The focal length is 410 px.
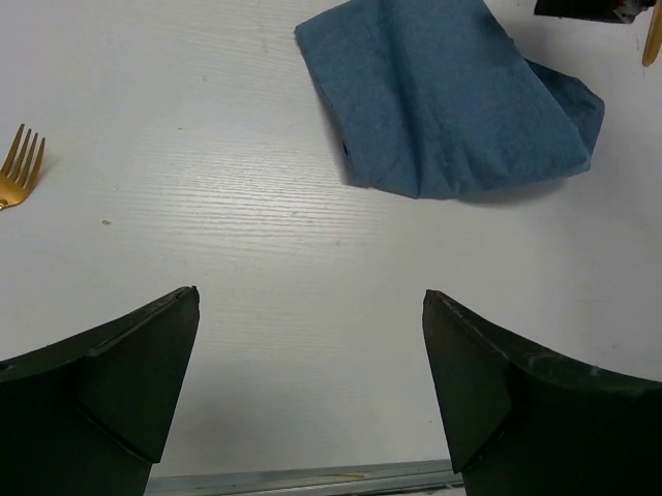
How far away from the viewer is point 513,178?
14.26 inches

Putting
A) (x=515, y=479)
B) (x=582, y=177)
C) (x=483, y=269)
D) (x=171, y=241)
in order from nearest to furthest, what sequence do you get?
1. (x=515, y=479)
2. (x=171, y=241)
3. (x=483, y=269)
4. (x=582, y=177)

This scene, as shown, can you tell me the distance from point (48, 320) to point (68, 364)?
0.296 metres

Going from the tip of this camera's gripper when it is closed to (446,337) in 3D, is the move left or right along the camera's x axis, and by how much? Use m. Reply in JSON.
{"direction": "right", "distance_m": 0.042}

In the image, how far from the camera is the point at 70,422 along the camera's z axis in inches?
3.04

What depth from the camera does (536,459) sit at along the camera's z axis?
7.0 cm

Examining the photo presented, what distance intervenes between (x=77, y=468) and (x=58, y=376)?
0.070 ft

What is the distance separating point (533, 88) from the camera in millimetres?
364

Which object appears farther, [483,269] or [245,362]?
[483,269]

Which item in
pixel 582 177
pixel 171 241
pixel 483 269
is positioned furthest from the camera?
pixel 582 177

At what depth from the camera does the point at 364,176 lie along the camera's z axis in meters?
0.377

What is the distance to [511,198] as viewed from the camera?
0.424 metres

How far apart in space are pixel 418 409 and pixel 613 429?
0.360m

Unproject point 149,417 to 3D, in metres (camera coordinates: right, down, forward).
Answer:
(-0.048, 0.046, 0.110)

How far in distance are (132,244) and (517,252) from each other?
37.1cm

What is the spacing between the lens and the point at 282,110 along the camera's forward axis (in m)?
0.375

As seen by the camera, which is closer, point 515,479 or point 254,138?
point 515,479

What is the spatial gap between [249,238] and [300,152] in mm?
93

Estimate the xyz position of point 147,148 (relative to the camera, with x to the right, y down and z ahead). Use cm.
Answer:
(-15.1, -8.9, 34.6)

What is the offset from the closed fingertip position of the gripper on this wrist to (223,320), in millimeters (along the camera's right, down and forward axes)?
(-80, 43, 200)

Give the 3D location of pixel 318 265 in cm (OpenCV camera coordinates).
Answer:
(-0.5, 1.2, 37.2)

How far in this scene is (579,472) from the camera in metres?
0.062

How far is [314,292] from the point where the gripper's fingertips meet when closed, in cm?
22.1

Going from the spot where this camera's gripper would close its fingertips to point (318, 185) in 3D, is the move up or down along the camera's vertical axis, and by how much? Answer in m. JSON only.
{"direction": "up", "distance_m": 0.078}

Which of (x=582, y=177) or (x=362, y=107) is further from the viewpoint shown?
(x=582, y=177)

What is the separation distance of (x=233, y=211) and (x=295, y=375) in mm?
156

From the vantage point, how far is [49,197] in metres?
0.326
